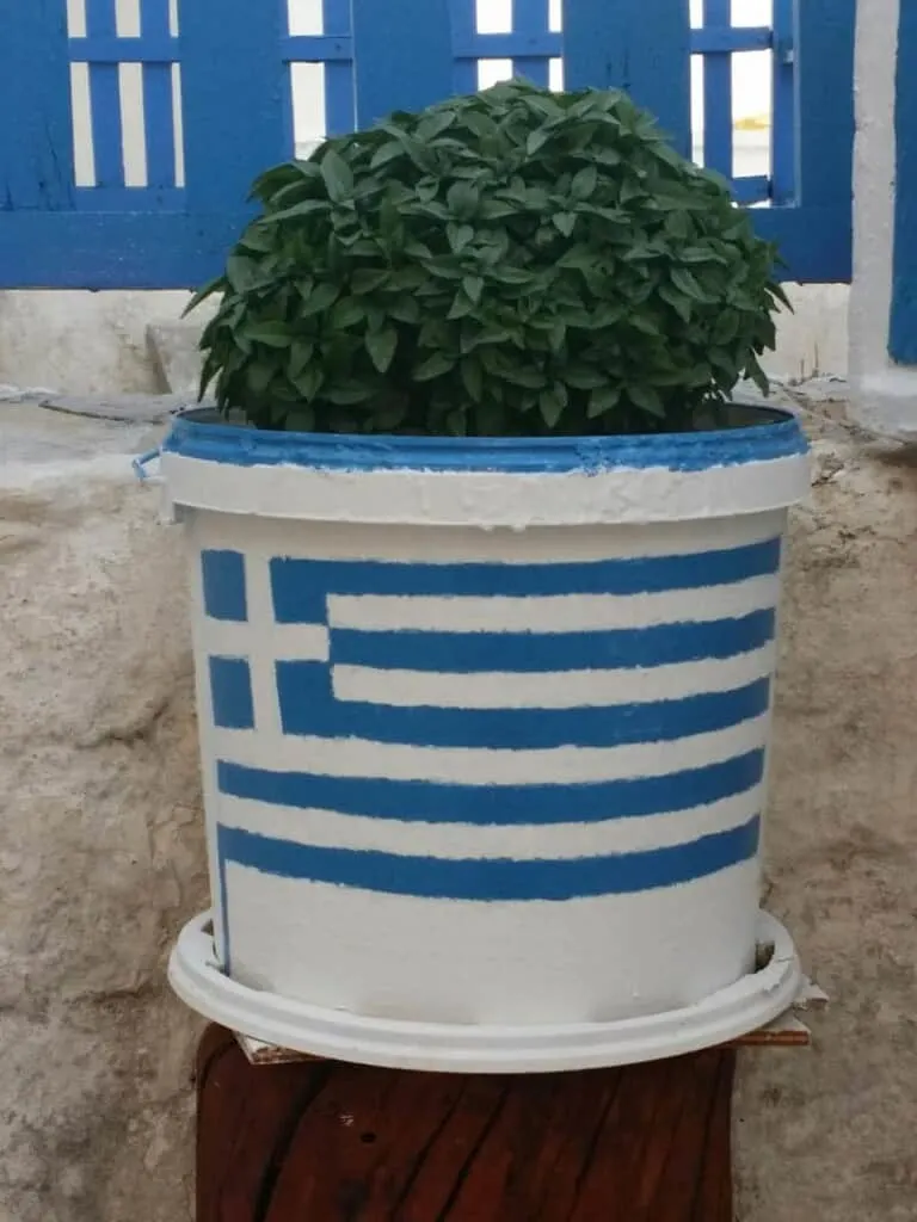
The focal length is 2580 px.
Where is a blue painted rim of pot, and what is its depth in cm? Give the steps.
Pixel: (486, 450)
Opposite edges: (162, 450), (804, 450)
Size in pixels = 804 - 162 = 642 px
Real size: about 32.4 cm
Depth = focal length * real size / size in pixels = 2580 * 32.4 / 642 = 130.2 cm
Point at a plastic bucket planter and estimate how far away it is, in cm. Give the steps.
Pixel: (485, 741)
Opposite edges: (479, 443), (494, 1068)
Size in pixels = sqrt((494 - 479)^2 + (1068 - 443)^2) = 625 px
Real size: about 32.3 cm
Depth = focal length * real size / size in pixels = 2580 * 32.3 / 625 = 133.3 cm
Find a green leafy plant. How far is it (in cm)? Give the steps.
Pixel: (491, 277)
Opposite edges: (197, 297), (774, 253)
Size in pixels = sqrt((774 - 197)^2 + (297 - 253)^2) = 579 px
Real size: about 30.2 cm
Depth = focal length * real size / size in pixels = 2580 * 30.2 / 579 = 134.6 cm
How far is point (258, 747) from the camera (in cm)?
136.2
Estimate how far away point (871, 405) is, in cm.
158.5
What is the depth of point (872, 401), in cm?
158.4
